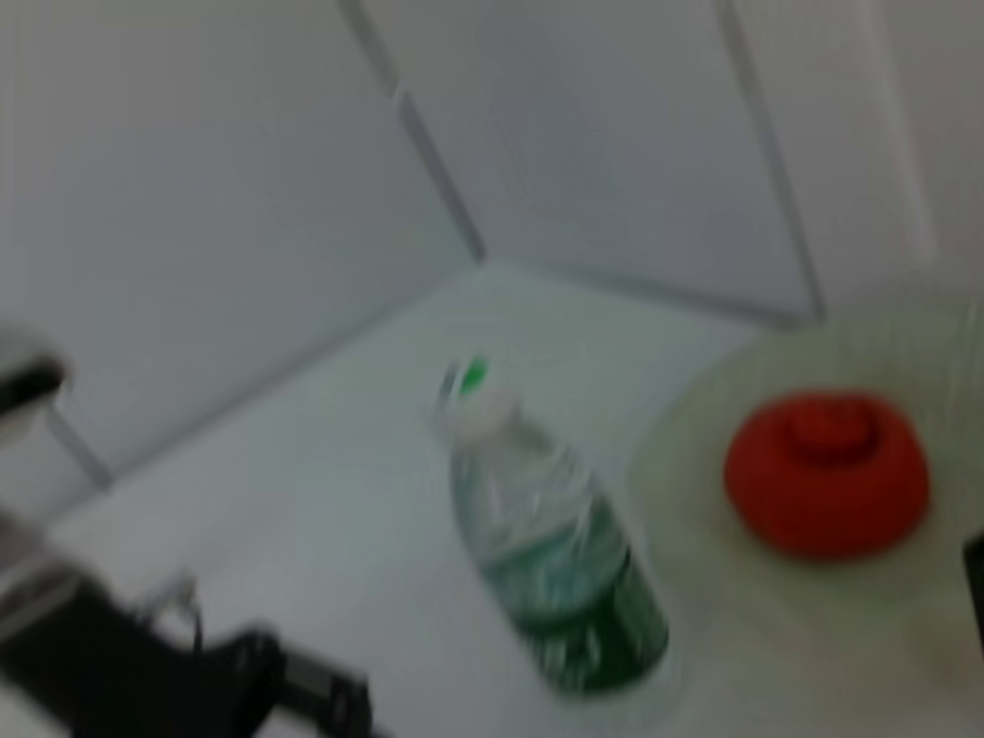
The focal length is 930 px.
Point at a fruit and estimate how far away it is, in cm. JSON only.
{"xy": [826, 471], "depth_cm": 39.8}
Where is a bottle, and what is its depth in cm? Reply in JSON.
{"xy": [560, 571], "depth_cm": 33.9}
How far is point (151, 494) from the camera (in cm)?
73.1
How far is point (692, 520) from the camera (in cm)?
43.5
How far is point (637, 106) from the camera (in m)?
0.591
